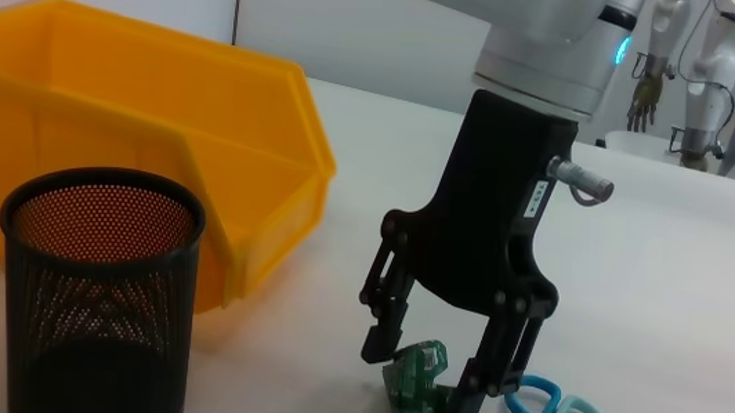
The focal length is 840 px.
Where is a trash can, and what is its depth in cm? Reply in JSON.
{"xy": [100, 241], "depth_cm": 39.7}
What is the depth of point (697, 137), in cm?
176.4
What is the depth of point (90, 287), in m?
0.322
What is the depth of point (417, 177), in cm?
68.2
